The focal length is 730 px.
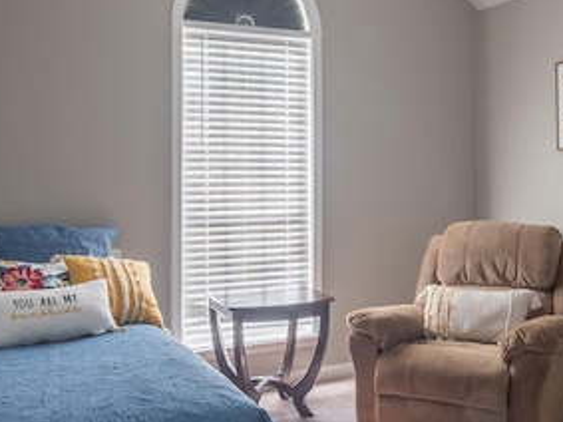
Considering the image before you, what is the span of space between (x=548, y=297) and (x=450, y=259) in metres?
0.59

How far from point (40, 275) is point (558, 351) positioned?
2.35 m

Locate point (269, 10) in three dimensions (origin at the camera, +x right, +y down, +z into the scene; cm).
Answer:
(-7, -124, 448)

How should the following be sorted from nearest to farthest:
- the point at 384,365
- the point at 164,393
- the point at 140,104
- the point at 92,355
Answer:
the point at 164,393 < the point at 92,355 < the point at 384,365 < the point at 140,104

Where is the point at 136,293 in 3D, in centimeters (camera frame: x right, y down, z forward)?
(-67, 38, 355)

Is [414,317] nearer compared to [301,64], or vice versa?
[414,317]

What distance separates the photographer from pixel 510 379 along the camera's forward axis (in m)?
3.21

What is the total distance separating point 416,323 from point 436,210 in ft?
4.56

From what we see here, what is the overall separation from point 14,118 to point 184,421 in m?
2.28

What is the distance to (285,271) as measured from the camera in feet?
15.2

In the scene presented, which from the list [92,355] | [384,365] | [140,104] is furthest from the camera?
[140,104]

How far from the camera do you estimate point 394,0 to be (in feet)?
15.5

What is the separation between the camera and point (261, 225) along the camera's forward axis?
454 centimetres

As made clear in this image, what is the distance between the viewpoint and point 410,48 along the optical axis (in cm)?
478

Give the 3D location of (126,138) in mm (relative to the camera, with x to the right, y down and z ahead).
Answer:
(-850, -408, 4128)

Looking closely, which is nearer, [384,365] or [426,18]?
[384,365]

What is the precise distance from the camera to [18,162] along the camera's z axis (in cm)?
391

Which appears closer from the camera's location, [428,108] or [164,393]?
[164,393]

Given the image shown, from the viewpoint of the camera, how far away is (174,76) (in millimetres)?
4210

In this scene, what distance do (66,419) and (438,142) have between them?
11.0ft

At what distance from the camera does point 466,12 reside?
194 inches

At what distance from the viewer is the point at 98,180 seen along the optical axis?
4.07 m

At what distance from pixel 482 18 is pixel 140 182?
2.59 metres
